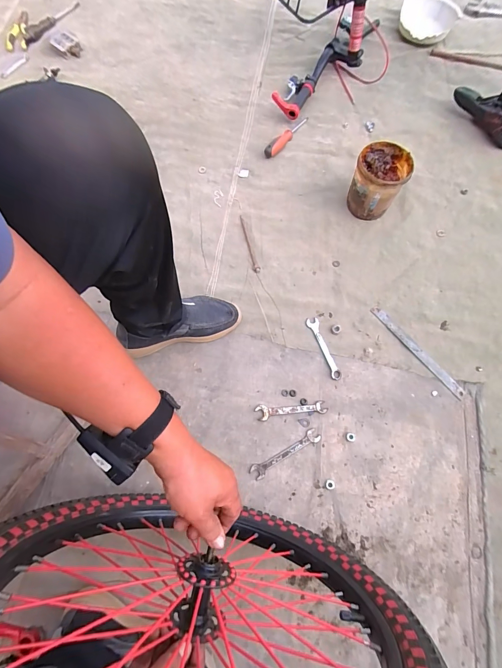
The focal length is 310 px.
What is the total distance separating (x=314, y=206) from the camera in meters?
0.829

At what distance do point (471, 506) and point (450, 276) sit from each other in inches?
19.83

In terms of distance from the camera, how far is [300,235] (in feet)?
2.657

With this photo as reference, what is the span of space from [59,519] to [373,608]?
0.415m

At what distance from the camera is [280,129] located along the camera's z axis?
92.0 centimetres

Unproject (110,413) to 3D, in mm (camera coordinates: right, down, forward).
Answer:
(-130, 74, 292)

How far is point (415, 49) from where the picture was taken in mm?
949

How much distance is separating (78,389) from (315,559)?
0.432 m

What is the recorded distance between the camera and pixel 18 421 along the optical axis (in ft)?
2.165

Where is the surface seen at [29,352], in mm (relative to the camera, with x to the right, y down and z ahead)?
(-173, 15, 250)

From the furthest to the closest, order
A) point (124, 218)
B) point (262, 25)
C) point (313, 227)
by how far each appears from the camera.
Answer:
1. point (262, 25)
2. point (313, 227)
3. point (124, 218)

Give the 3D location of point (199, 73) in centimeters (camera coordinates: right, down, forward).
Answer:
(-15.9, -81.6, 101.0)

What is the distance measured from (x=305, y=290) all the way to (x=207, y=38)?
980mm

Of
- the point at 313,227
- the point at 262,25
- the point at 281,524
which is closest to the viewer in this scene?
the point at 281,524

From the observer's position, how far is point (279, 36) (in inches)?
41.95

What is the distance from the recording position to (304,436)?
64.0cm

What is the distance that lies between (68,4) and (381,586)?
1822mm

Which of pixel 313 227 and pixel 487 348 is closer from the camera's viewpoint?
pixel 487 348

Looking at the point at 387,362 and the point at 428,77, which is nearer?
the point at 387,362

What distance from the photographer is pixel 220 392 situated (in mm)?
682

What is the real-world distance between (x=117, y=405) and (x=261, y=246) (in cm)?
61.4

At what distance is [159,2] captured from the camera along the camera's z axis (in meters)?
1.157
